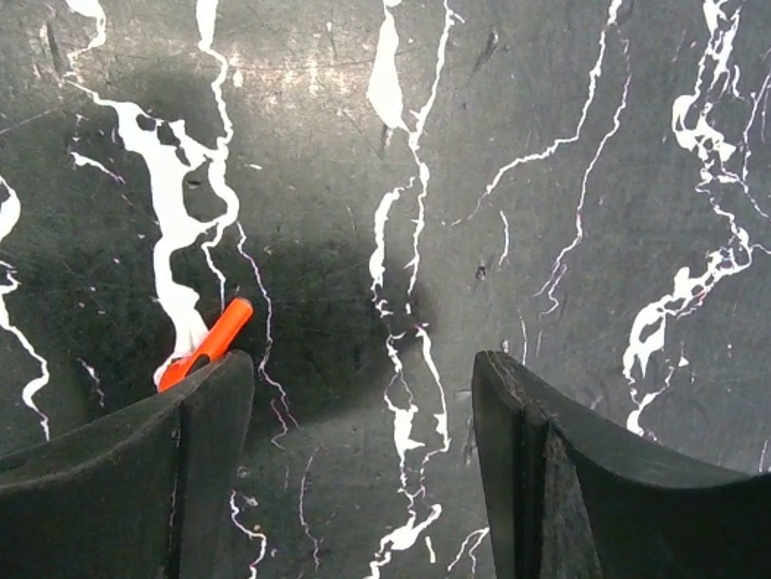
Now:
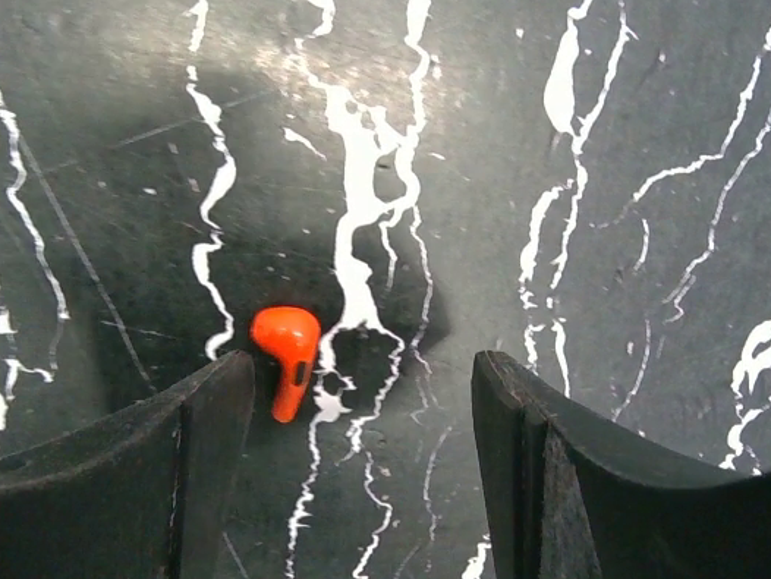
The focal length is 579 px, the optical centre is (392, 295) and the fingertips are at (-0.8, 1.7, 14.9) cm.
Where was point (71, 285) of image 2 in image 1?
out of view
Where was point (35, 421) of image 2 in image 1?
out of view
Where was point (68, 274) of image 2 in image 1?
out of view
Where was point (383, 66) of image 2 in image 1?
[175, 76]
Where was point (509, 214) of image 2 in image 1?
[347, 221]
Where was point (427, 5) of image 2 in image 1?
[214, 4]
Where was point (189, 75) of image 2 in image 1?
out of view
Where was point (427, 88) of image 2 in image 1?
[229, 95]
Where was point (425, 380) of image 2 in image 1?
[281, 402]
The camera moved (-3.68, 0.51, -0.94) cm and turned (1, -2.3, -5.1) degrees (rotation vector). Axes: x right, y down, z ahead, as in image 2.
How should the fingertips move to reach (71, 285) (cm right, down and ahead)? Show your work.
Same point in image 1: out of view, so can't triangulate
Depth ≈ 13.5 cm
Right of the camera = (x - centre x) · depth / focal length = (71 - 392) · 13.5 / 579 = -7.5 cm
Down from the camera = (y - centre y) · depth / focal length = (285 - 295) · 13.5 / 579 = -0.2 cm
Offset = (right, down, depth) - fingertips = (-7.5, -0.2, 13.5) - (-0.8, 1.7, 14.9) = (-6.7, -1.9, -1.4) cm
Would closing now pinch that exact spot? no
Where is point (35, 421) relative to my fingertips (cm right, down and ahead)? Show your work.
Same point in image 1: out of view, so can't triangulate
Depth ≈ 14.2 cm
Right of the camera = (x - centre x) · depth / focal length = (35 - 392) · 14.2 / 579 = -8.8 cm
Down from the camera = (y - centre y) · depth / focal length = (421 - 295) · 14.2 / 579 = 3.1 cm
Offset = (right, down, depth) - fingertips = (-8.8, 3.1, 14.2) - (-0.8, 1.7, 14.9) = (-8.0, 1.4, -0.7) cm
Would closing now pinch that exact spot? no
